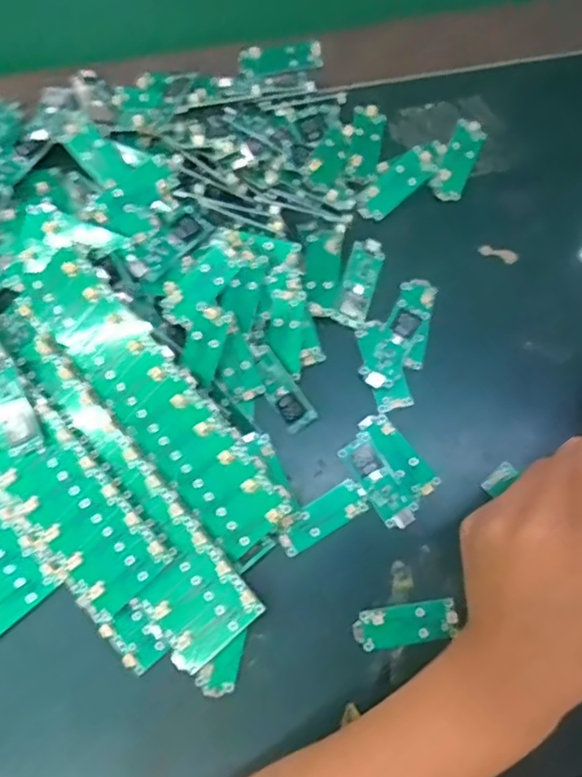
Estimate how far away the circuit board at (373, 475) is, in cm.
34.5
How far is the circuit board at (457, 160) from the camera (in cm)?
38.5
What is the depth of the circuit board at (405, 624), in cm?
33.1
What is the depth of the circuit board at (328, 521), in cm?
34.4
